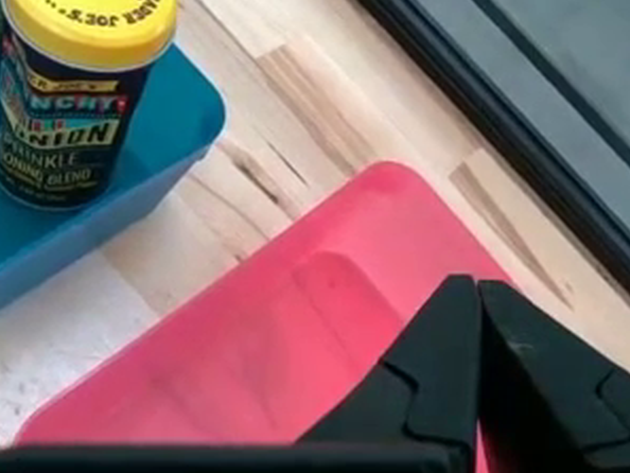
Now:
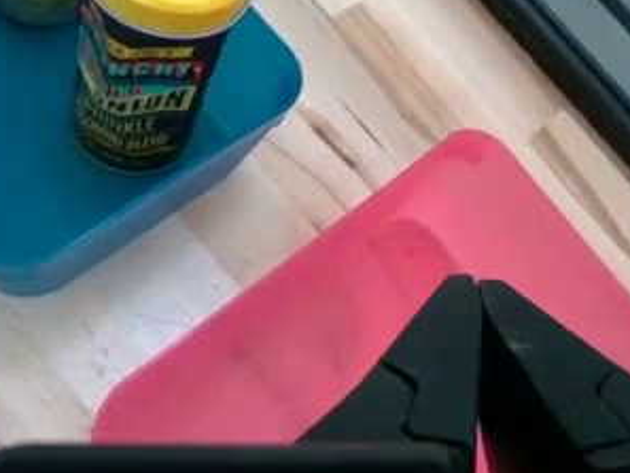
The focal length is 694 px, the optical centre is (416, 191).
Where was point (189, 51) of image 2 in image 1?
[113, 85]
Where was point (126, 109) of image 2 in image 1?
[47, 142]
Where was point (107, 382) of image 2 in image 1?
[21, 418]
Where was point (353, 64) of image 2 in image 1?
[276, 104]
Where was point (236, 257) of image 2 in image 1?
[158, 291]
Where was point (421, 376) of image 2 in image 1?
on the gripper
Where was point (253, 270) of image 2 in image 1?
[175, 301]
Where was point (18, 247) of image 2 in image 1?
out of view
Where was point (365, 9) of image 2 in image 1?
[288, 52]
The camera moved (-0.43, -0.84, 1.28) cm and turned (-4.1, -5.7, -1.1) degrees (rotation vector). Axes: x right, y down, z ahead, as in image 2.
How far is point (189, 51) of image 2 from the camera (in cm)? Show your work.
In image 1: (113, 85)
Lens distortion: small
Corrected for the turn = (113, 85) rotated by (4.1, 5.7, 1.1) degrees = (191, 33)
Shift in y = 33 - 51 = -18 px
Pixels from centre = 33 - 191 = -158 px
Depth = (focal length * move down - pixels from centre * move ahead) / shift = (694 * (-0.84) - (-158) * 1.28) / (-18) = (-582.96 - (-202.24)) / (-18) = -380.72 / (-18) = 21.2 cm
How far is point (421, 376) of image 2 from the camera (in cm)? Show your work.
In image 1: it moves with the camera, so can't triangulate
Depth by eye: about 7.1 cm
